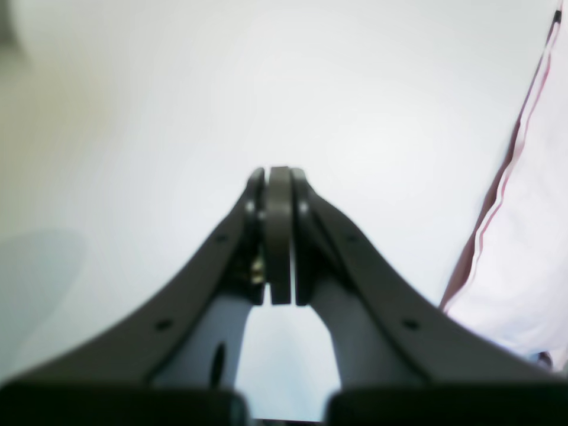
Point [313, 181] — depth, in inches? 10.6 inches
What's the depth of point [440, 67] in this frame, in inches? 12.6 inches
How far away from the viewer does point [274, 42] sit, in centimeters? 22.3 centimeters
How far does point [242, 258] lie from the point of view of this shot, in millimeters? 88 millimeters
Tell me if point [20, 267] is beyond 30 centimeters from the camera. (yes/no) no
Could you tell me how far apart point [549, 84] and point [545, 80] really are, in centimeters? 0.9 centimeters
